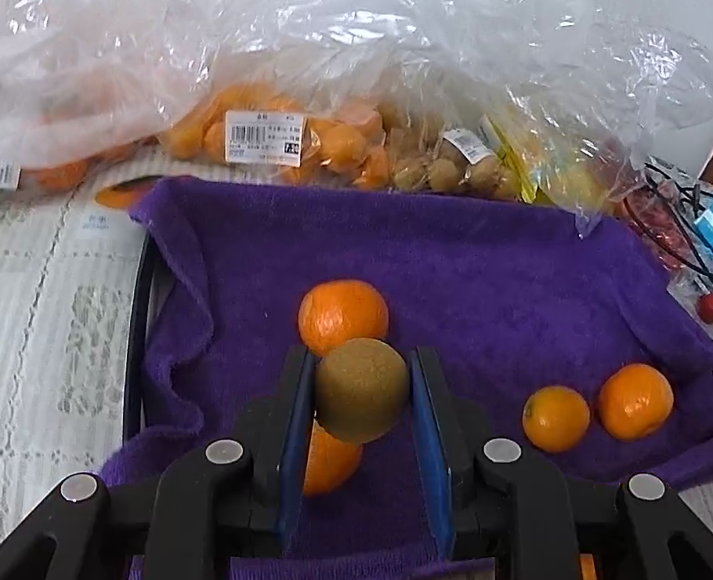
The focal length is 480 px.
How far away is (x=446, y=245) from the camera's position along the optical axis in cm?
31.7

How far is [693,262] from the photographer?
36.2 cm

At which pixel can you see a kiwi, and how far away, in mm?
(361, 387), 110 mm

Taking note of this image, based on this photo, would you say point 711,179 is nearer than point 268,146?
No

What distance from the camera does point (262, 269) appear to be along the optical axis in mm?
270

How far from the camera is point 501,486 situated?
7.4cm

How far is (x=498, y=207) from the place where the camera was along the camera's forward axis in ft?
1.036

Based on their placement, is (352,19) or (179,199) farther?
(179,199)

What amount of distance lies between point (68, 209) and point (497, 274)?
28.5cm

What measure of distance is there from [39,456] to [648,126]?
1.028ft

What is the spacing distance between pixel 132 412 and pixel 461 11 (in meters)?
0.197

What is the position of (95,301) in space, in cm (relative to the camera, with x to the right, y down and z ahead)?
(-13.7, 0.9, 22.7)

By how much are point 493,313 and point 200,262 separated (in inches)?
6.87

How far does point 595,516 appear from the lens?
6.8 cm

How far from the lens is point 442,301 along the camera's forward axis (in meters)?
0.287

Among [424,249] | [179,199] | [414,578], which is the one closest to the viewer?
[414,578]

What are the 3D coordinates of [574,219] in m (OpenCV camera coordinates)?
(0.162, -0.049, 0.330)

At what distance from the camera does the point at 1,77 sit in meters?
0.183
